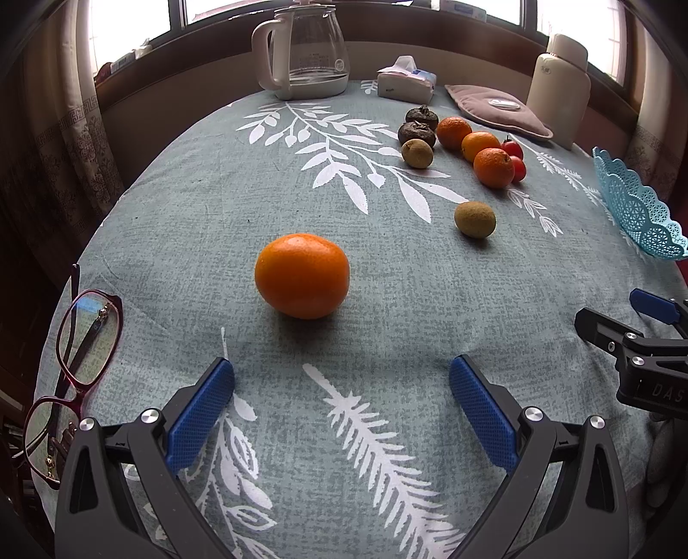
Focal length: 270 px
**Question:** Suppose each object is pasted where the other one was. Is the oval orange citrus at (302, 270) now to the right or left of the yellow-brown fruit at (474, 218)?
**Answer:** right

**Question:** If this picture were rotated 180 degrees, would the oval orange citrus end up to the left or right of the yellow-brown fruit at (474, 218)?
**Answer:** right

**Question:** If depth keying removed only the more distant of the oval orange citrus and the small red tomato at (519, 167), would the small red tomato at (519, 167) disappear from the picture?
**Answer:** yes

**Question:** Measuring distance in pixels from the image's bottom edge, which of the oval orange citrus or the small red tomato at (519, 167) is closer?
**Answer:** the oval orange citrus

